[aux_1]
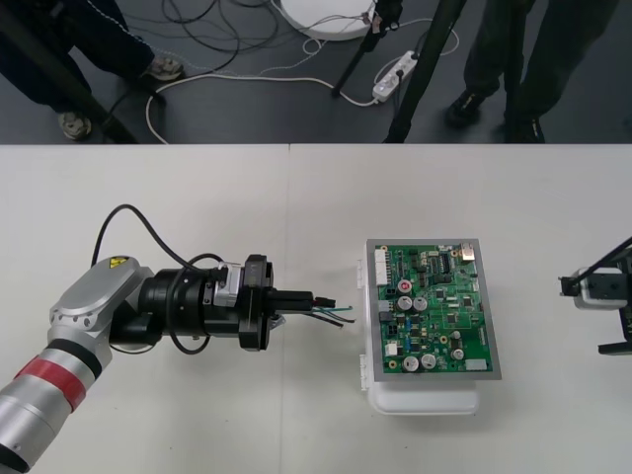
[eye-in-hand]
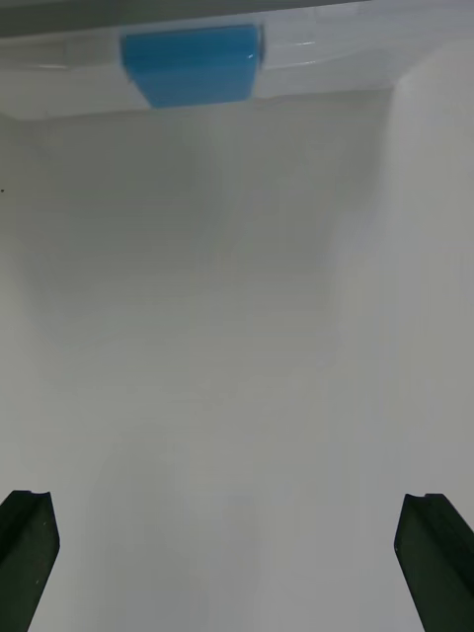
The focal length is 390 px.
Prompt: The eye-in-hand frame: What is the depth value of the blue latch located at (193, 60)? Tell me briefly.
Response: Looks like 0.137 m.

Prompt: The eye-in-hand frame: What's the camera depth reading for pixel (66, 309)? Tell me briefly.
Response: I'd estimate 0.255 m.

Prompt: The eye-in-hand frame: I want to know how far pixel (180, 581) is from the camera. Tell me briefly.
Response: That's 0.288 m.

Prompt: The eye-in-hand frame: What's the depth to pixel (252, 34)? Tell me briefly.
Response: 0.130 m.

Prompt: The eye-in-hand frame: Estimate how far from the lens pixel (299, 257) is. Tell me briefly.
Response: About 0.250 m.

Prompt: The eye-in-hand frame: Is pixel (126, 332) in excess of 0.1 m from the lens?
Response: Yes

